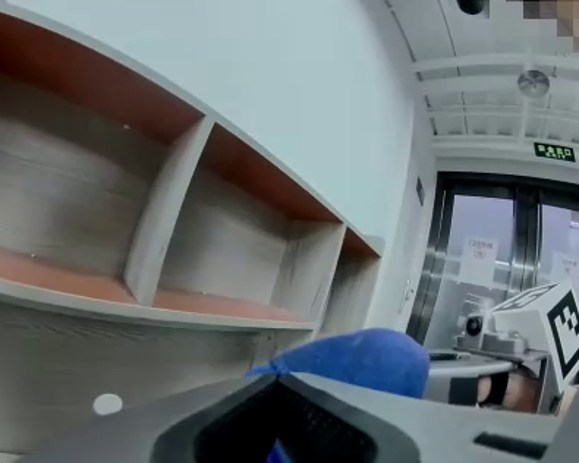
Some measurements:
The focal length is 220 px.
### Find the distance between point (x=411, y=306) and point (x=120, y=326). Report lengths in m. Return JSON.
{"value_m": 2.2}

### How far into the scene is point (x=185, y=82), counting from the camera? Report lengths in m. Return JSON.
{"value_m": 0.3}

### Who's closer to the camera, point (x=314, y=326) or point (x=461, y=302)? Return JSON.
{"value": "point (x=314, y=326)"}

